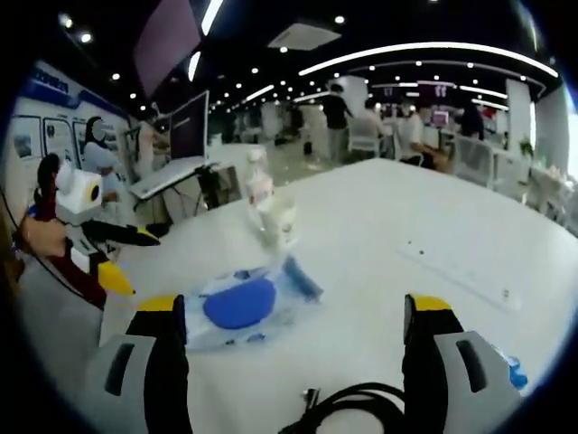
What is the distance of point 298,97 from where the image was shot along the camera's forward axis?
183.62 inches

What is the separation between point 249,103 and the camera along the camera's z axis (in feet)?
13.900

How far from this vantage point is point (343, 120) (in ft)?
9.819

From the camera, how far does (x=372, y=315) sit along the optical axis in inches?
7.87

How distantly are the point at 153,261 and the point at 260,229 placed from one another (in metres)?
0.272

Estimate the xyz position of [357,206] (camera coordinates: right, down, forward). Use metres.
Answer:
(0.162, -0.016, 0.463)

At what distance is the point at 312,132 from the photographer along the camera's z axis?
4780 mm

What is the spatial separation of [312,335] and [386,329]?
3.52 inches

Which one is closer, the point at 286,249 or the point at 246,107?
the point at 286,249

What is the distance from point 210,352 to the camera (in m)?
0.172

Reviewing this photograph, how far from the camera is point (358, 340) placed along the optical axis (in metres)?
0.173

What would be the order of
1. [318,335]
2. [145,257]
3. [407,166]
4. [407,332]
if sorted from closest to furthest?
[407,332] → [318,335] → [145,257] → [407,166]

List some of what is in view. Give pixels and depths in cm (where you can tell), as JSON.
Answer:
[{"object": "bottle", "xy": [259, 185], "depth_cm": 36.8}, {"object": "bag", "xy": [241, 303], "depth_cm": 23.2}, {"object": "cup", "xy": [277, 217], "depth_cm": 32.0}, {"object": "blue packet", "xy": [517, 371]}, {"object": "thin white strip", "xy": [461, 271]}, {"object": "cable", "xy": [352, 407]}]

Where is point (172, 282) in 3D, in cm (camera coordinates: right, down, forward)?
(-22.0, 12.8, 28.7)

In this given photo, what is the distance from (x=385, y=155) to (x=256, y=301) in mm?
3091

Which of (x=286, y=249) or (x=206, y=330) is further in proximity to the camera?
(x=286, y=249)

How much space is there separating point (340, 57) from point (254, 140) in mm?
3107

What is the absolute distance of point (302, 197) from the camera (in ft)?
1.829
